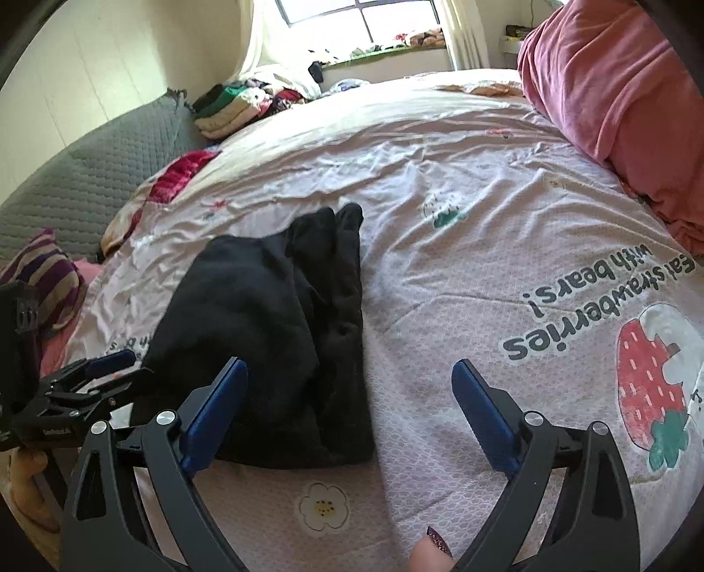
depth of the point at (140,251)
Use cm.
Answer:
Approximately 55.9 cm.
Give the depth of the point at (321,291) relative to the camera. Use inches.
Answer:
Approximately 7.2 in.
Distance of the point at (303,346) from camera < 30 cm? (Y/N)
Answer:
Y.
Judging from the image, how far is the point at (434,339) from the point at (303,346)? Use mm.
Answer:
Approximately 89 mm.
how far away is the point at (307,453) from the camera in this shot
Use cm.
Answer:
Approximately 11.5 cm.
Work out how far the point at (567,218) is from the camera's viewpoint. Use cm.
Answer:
Approximately 20.2 cm.
